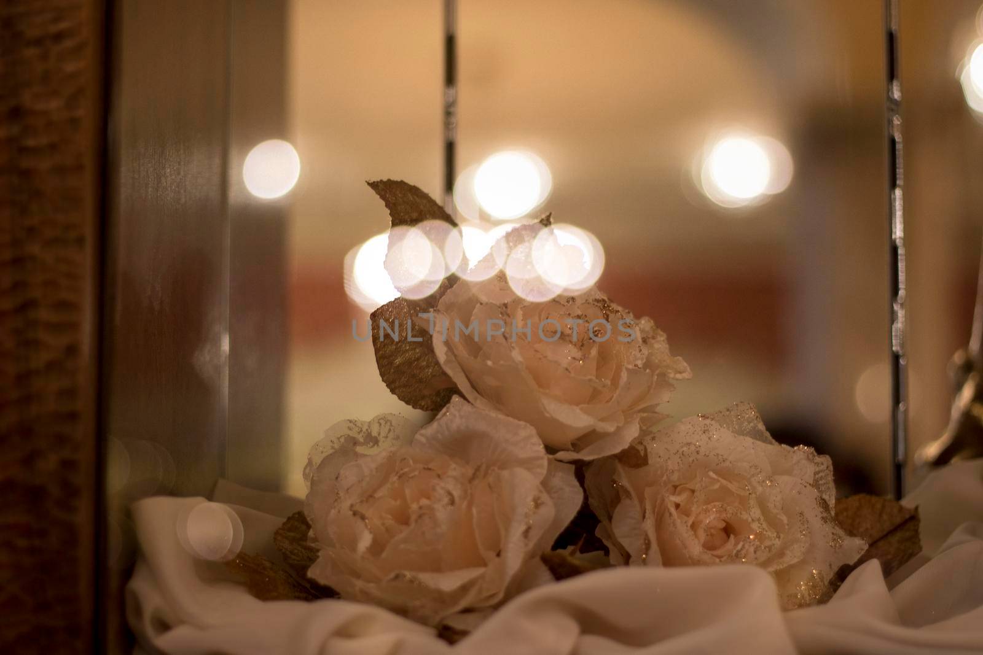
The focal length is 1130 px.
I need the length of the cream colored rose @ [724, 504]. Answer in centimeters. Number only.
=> 10.1
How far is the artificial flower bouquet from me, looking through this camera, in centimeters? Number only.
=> 39.1
